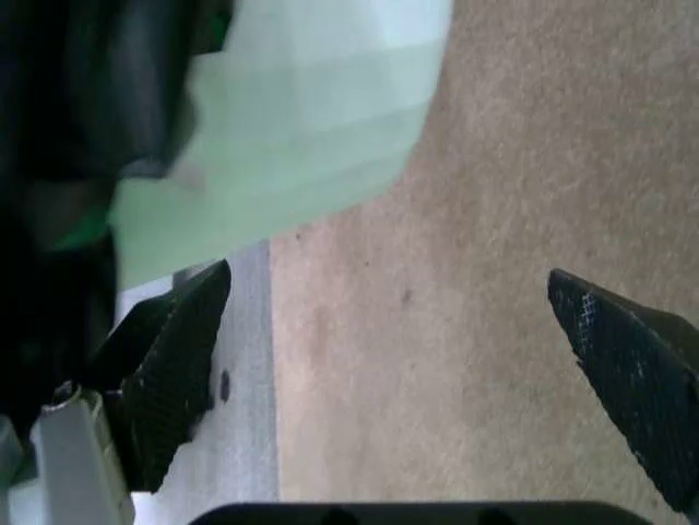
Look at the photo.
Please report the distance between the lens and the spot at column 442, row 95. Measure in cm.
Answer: 46.9 cm.
